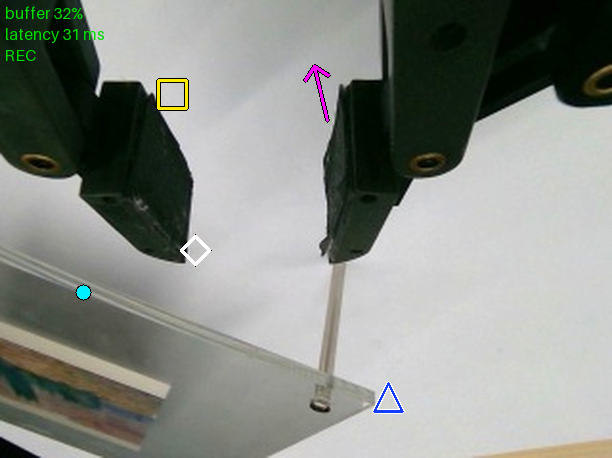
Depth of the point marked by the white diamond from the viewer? 210 millimeters
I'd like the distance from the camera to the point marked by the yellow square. 159 millimeters
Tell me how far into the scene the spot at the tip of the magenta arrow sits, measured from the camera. 146 millimeters
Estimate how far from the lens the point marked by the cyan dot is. 131 millimeters
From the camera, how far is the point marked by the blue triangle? 271 millimeters
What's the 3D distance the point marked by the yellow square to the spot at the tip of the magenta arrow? 56 millimeters
